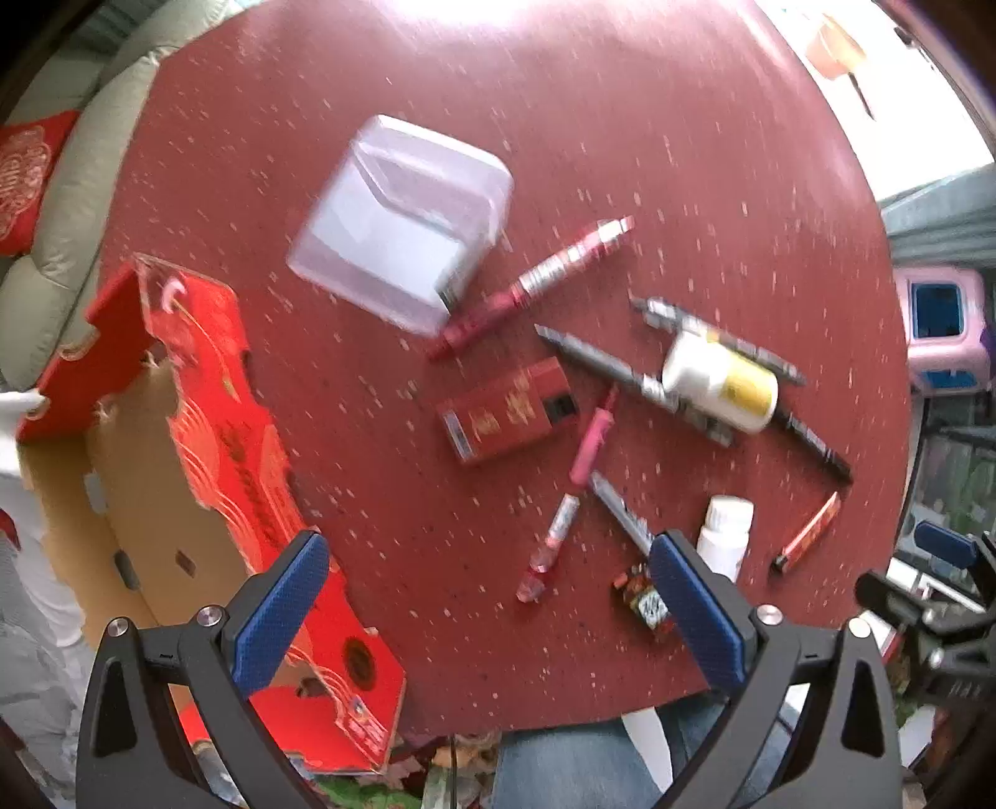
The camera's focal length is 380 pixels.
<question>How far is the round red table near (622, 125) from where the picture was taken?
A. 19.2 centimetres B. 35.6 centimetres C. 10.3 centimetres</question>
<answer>A.</answer>
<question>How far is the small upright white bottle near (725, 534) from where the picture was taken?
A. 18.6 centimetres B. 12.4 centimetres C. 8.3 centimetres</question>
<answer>A.</answer>
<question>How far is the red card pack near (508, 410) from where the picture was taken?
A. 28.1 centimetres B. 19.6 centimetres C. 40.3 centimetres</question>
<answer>B.</answer>
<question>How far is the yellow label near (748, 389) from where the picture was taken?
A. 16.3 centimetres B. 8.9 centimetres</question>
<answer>A.</answer>
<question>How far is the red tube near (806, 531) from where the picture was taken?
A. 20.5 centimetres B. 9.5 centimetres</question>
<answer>A.</answer>
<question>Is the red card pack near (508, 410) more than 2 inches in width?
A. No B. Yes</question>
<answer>A.</answer>
